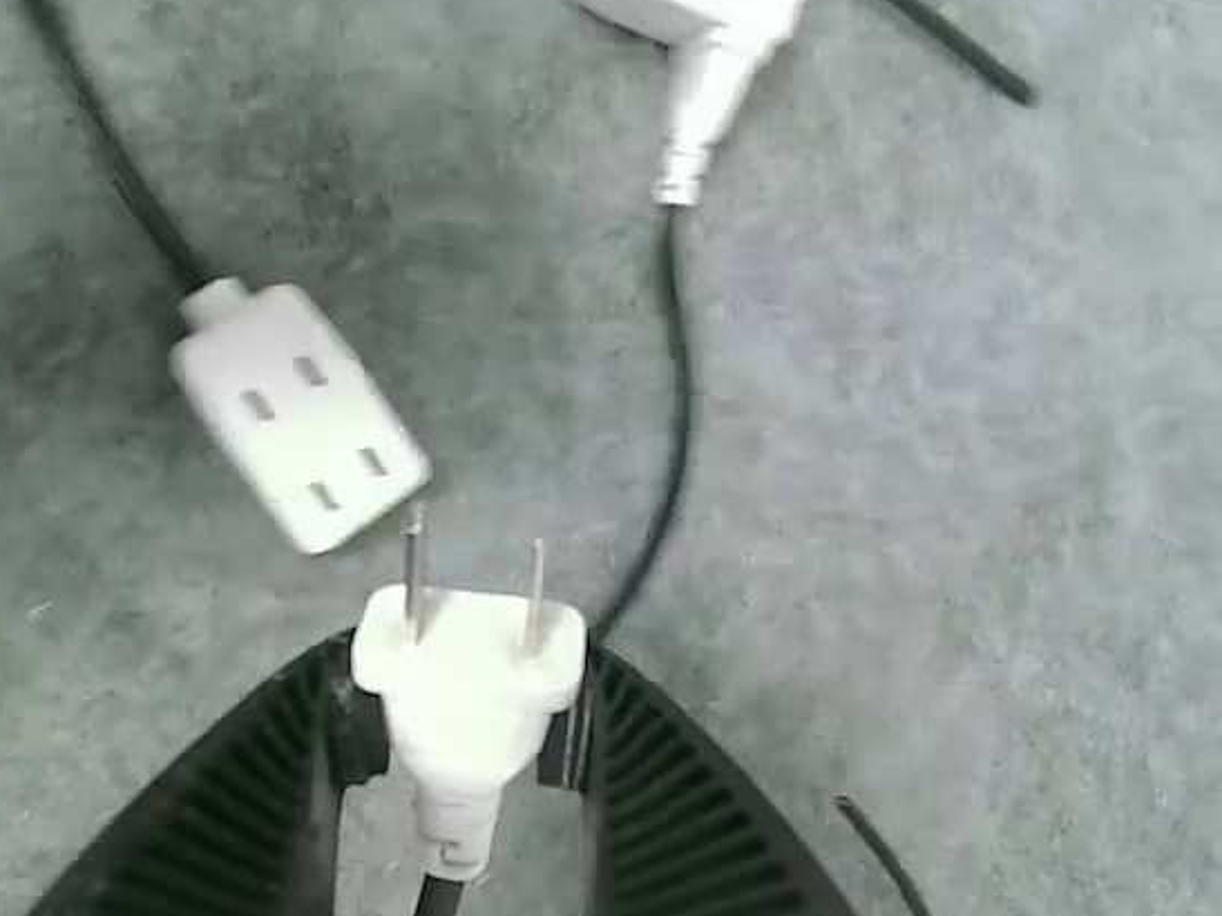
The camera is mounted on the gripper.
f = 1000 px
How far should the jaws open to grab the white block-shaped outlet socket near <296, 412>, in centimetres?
About 3.2 centimetres.
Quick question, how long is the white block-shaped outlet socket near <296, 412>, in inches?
About 2.3 inches.
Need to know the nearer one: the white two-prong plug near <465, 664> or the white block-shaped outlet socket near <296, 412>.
The white two-prong plug.
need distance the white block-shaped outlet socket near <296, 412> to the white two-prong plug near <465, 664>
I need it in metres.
About 0.094 metres.
